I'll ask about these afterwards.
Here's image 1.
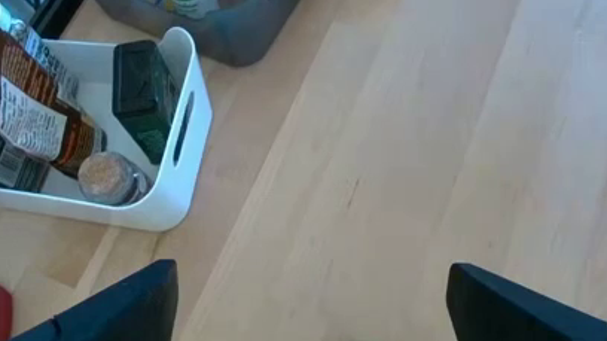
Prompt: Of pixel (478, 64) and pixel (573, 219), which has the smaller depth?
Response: pixel (573, 219)

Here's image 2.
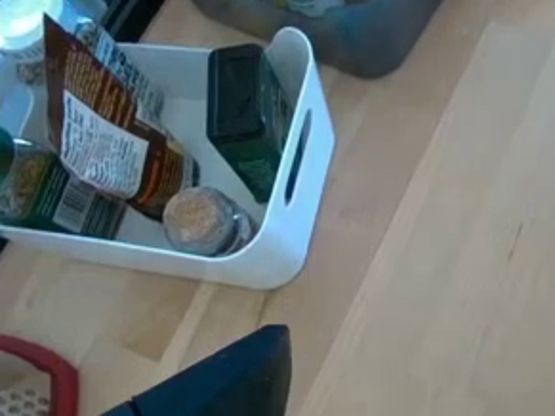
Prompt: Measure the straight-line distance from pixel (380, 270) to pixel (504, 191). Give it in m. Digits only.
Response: 0.089

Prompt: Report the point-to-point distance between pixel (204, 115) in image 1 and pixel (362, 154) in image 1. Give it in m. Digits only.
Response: 0.128

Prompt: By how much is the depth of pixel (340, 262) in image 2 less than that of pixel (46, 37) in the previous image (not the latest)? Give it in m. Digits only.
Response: 0.063

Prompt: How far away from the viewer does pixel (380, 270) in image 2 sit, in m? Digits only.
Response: 0.364

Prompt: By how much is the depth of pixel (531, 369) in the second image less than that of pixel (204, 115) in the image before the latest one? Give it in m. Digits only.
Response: 0.067

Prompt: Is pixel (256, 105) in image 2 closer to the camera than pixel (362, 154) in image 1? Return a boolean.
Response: true

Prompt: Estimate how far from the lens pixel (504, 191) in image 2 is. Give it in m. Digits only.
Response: 0.357

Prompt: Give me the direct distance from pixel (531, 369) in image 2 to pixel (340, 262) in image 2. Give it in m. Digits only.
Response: 0.128

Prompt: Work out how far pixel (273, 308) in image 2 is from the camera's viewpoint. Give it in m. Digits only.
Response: 0.377

